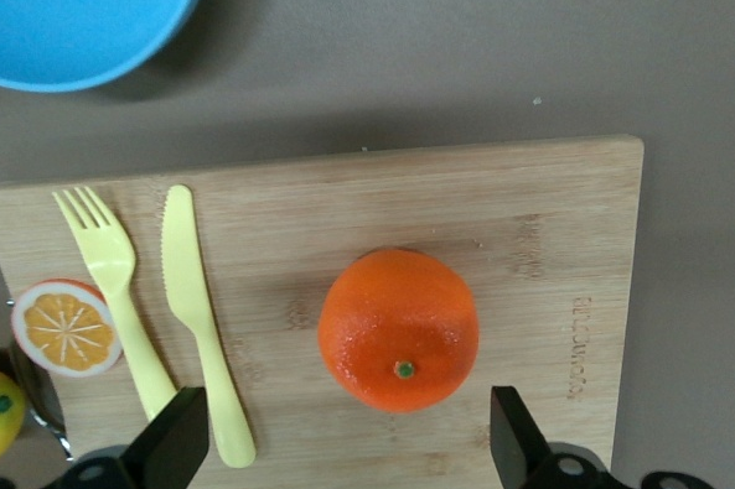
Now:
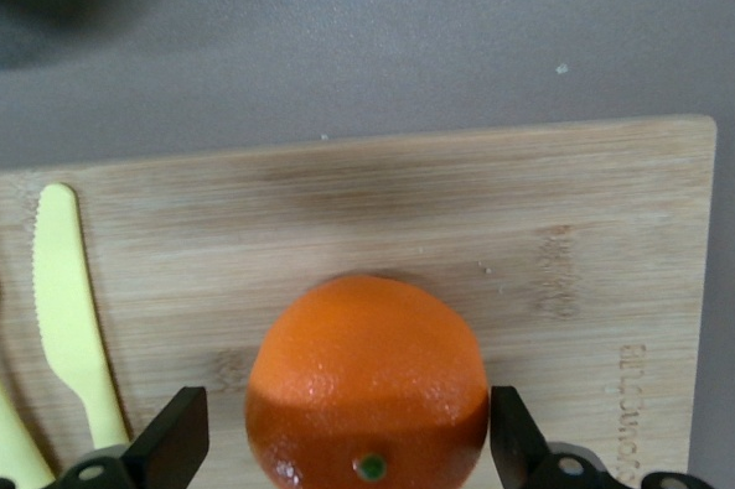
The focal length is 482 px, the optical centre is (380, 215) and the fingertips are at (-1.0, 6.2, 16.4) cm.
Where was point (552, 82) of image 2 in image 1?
[530, 110]
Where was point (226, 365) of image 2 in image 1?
[294, 311]
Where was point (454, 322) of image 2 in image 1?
[457, 281]
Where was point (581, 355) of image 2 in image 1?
[545, 304]
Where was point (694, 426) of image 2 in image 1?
[625, 353]
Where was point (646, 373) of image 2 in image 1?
[591, 317]
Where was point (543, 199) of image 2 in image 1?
[520, 196]
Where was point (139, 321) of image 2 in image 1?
[234, 279]
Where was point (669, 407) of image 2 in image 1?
[607, 341]
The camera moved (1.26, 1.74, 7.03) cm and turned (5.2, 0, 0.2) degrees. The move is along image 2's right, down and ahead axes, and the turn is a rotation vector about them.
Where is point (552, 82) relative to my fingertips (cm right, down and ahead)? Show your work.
In image 1: (530, 110)
Lens distortion: small
With the camera's turn undone = (530, 110) rotated by (-5.2, 0, -0.2) degrees = (527, 155)
Parallax in y = 155 - 82 = 73 px
Pixels from centre = 155 - 215 = -60 px
Depth = (focal length * move down - pixels from centre * move ahead) / parallax = (482 * 1.74 - (-60) * 7.03) / 73 = (838.68 - (-421.8)) / 73 = 1260.48 / 73 = 17.3 cm
Right of the camera = (x - centre x) * depth / focal length = (552 - 380) * 17.3 / 482 = 6.2 cm
Down from the camera = (y - centre y) * depth / focal length = (82 - 215) * 17.3 / 482 = -4.8 cm
Offset = (right, down, depth) - fingertips = (6.2, -4.8, 17.3) - (-1.0, 6.2, 16.4) = (7.2, -11.0, 0.9) cm
Would closing now pinch that exact spot? no
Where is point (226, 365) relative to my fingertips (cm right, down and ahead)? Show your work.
In image 1: (294, 311)
Lens distortion: small
With the camera's turn undone = (294, 311) rotated by (-5.2, 0, -0.2) degrees = (292, 358)
Parallax in x = 292 - 226 = 66 px
Pixels from centre = 292 - 380 = -88 px
Depth = (focal length * move right - pixels from centre * move ahead) / parallax = (482 * 1.26 - (-88) * 7.03) / 66 = (607.32 - (-618.64)) / 66 = 1225.96 / 66 = 18.6 cm
Right of the camera = (x - centre x) * depth / focal length = (226 - 380) * 18.6 / 482 = -5.9 cm
Down from the camera = (y - centre y) * depth / focal length = (365 - 215) * 18.6 / 482 = 5.8 cm
Offset = (right, down, depth) - fingertips = (-5.9, 5.8, 18.6) - (-1.0, 6.2, 16.4) = (-4.9, -0.4, 2.2) cm
Would closing now pinch that exact spot? no
